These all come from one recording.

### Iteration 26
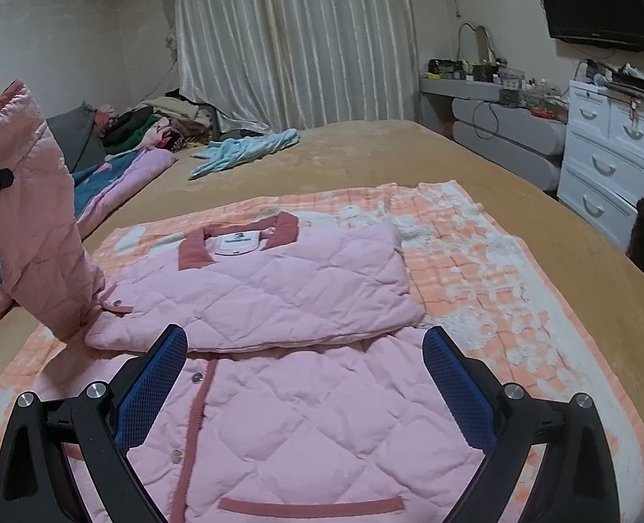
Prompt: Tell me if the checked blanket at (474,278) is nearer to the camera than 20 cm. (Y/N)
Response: N

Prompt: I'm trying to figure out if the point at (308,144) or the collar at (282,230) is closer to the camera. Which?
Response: collar at (282,230)

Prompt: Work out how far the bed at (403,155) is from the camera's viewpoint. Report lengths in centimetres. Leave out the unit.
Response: 91.8

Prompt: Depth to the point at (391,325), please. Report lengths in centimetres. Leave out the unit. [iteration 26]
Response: 30.5


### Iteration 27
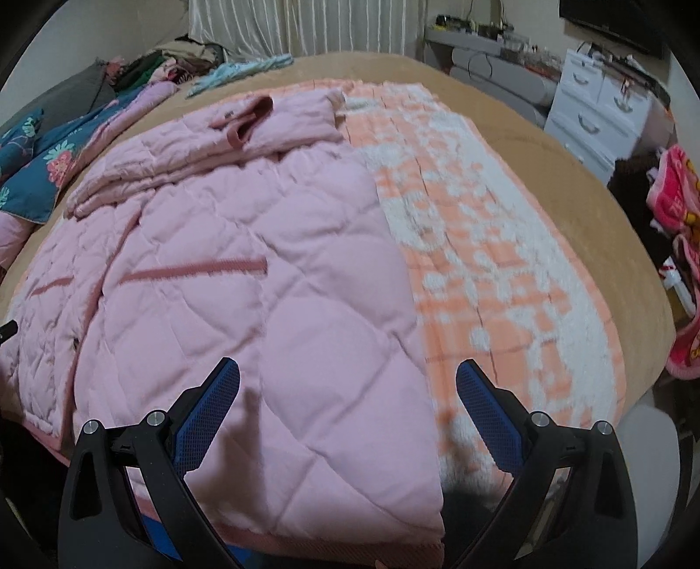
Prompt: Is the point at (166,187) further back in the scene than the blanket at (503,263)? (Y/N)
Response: Y


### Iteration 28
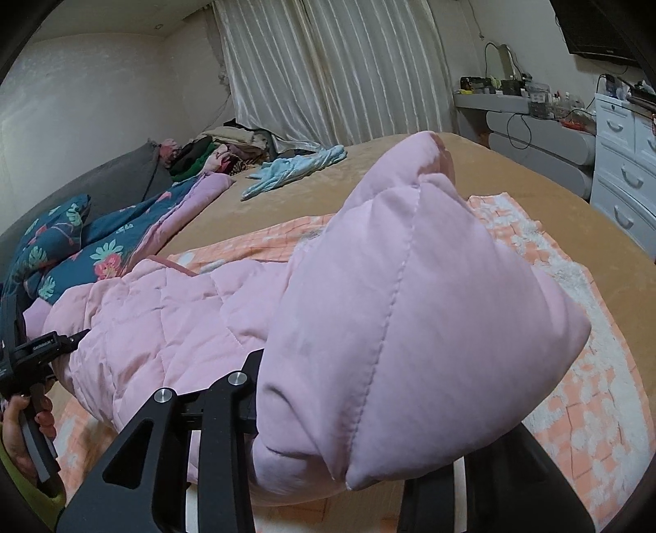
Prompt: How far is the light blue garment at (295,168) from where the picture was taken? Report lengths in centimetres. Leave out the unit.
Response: 99.4

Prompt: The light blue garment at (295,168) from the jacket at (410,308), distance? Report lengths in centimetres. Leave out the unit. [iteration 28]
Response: 104.6

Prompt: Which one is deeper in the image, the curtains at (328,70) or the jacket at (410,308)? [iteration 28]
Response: curtains

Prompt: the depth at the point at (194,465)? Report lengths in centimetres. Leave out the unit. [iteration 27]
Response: 6.1

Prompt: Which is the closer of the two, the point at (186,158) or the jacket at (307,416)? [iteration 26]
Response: jacket at (307,416)

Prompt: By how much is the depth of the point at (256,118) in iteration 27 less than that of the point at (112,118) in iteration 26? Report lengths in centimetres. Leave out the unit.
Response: 128.6

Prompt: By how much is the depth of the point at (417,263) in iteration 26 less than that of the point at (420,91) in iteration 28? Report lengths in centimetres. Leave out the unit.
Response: 148.0

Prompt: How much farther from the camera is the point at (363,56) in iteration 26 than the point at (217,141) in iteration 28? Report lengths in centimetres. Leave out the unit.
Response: 30.2

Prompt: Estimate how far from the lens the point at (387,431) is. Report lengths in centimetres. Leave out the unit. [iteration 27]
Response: 10.2

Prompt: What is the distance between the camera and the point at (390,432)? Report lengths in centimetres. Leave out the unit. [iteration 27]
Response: 10.2

